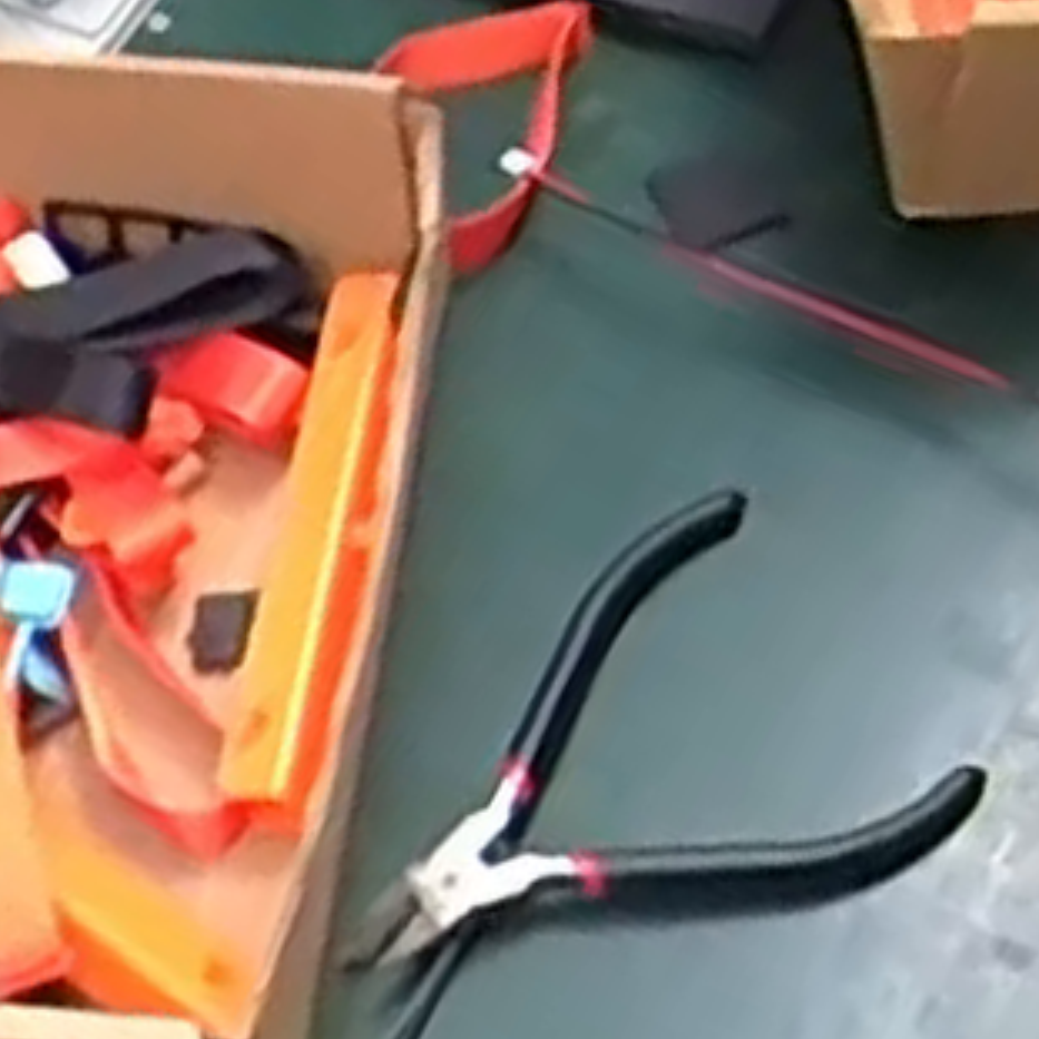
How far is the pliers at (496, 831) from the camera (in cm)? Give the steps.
Edges: (350, 965), (985, 771)
Physical size parallel to the image plane ≈ 12.5 cm
Apparent size = sqrt((985 - 350)^2 + (965 - 771)^2) = 664 px
Focal length ≈ 2330 px
Depth = focal length * physical size / apparent size = 2330 * 12.5 / 664 = 43.9 cm
